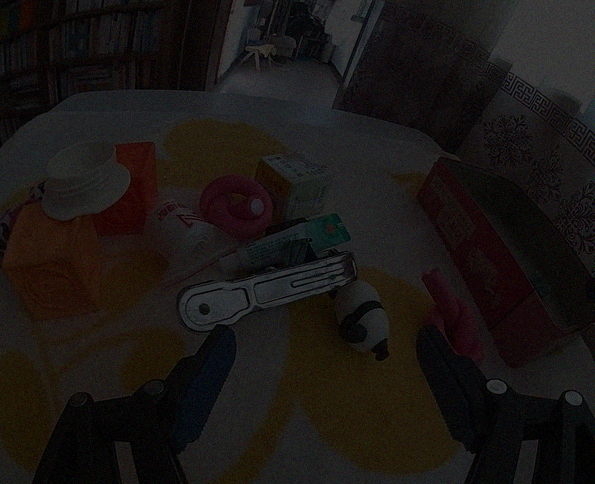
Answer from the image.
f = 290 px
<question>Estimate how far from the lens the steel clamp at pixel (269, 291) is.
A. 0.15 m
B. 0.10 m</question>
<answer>A</answer>
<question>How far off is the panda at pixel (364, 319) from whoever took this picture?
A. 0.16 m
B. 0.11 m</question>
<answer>A</answer>
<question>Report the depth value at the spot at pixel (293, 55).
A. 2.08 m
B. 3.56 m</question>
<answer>B</answer>
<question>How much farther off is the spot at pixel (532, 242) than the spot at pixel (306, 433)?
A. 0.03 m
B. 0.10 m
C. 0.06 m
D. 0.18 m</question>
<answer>D</answer>
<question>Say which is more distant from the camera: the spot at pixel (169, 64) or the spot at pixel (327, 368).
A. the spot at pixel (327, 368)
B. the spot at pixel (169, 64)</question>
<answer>B</answer>
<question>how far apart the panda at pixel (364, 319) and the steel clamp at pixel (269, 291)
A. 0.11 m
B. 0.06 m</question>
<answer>B</answer>
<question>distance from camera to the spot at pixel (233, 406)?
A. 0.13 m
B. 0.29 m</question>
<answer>A</answer>
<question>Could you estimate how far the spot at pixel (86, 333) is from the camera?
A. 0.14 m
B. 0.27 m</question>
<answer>A</answer>
